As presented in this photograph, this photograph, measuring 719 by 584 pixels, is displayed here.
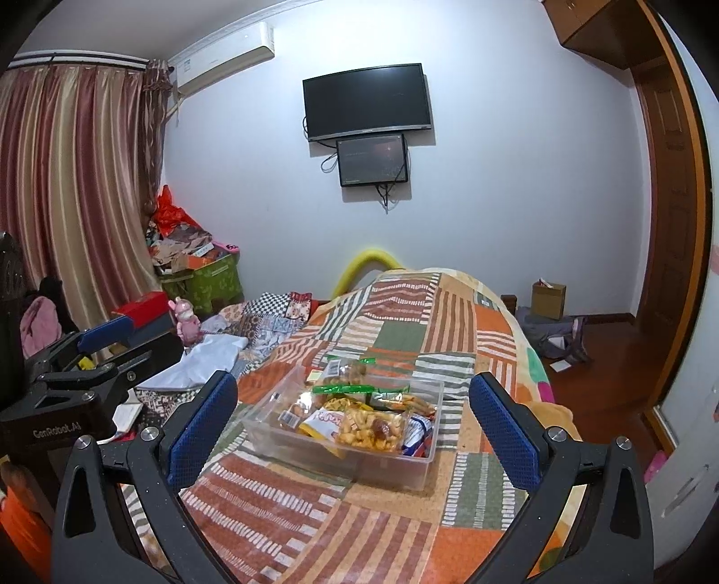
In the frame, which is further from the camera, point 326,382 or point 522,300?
point 522,300

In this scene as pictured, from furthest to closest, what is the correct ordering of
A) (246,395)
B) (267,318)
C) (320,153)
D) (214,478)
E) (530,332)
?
1. (320,153)
2. (530,332)
3. (267,318)
4. (246,395)
5. (214,478)

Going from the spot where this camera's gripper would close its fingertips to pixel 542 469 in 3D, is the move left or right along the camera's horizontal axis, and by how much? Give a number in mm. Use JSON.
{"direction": "right", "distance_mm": 56}

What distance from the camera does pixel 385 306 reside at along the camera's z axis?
2.446 ft

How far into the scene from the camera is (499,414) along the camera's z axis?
0.084m

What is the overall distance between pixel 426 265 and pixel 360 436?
1508mm

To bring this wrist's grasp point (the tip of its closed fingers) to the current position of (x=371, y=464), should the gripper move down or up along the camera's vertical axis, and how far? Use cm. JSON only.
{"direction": "down", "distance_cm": 15.7}

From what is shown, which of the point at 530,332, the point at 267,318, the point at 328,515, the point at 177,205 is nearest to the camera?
the point at 328,515

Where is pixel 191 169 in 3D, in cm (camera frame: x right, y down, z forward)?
(-125.7, -101.1, 174.4)

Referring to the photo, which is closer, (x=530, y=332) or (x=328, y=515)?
(x=328, y=515)

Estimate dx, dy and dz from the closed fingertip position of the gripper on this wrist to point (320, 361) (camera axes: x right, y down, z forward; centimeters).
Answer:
(-7.0, 10.1, 46.3)

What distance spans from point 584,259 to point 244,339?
2.098 metres

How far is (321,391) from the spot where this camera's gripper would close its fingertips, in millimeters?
244

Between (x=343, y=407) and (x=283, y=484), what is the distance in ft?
0.450

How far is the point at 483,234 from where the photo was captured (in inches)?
59.86

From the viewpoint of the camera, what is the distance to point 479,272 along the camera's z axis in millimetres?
1614

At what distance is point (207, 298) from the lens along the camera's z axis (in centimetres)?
158.4

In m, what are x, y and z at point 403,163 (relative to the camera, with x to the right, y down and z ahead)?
(0.288, -0.752, 1.404)

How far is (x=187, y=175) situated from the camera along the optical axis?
1.770m

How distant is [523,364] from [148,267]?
204.9 centimetres

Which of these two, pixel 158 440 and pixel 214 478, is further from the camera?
pixel 214 478

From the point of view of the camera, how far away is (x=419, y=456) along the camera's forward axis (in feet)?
0.913

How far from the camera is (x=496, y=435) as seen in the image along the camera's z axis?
85 millimetres

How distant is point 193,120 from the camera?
62.31 inches

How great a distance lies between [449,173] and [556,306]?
0.979 m

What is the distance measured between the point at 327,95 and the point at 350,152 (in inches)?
16.05

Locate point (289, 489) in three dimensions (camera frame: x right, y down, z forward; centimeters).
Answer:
(-7.9, 24.5, 28.7)
